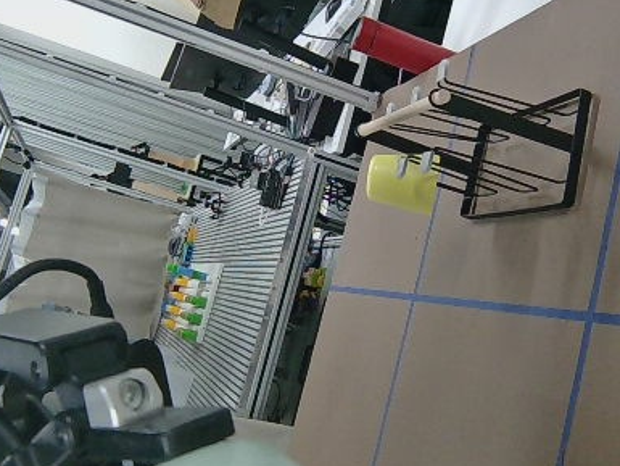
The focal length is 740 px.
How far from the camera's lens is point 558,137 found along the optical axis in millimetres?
767

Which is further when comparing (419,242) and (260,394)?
(260,394)

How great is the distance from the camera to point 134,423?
8.13 inches

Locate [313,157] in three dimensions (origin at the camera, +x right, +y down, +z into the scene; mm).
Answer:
(9, -209, 2037)

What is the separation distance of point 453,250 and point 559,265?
0.245 meters

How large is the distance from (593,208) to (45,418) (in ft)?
2.007

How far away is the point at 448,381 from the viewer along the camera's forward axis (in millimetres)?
920

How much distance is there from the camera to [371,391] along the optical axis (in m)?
1.137

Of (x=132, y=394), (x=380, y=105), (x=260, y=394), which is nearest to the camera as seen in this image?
(x=132, y=394)

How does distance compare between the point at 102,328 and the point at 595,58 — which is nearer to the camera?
the point at 102,328

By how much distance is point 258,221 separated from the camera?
7.963 ft

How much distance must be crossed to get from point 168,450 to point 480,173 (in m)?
0.841

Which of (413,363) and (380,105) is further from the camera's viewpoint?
(380,105)

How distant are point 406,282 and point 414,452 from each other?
265 mm

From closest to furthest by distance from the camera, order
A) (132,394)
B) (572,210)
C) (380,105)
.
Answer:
(132,394), (572,210), (380,105)

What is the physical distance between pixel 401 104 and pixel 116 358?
117.7cm

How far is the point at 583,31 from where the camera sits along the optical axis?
839 millimetres

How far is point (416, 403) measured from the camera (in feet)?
3.224

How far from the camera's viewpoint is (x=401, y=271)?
1147mm

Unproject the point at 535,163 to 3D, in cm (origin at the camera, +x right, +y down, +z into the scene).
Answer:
(26.4, -8.1, 85.7)

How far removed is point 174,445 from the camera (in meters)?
0.189

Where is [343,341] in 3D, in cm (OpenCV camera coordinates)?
(6.0, 18.8, 130.8)

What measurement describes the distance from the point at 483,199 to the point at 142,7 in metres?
0.718
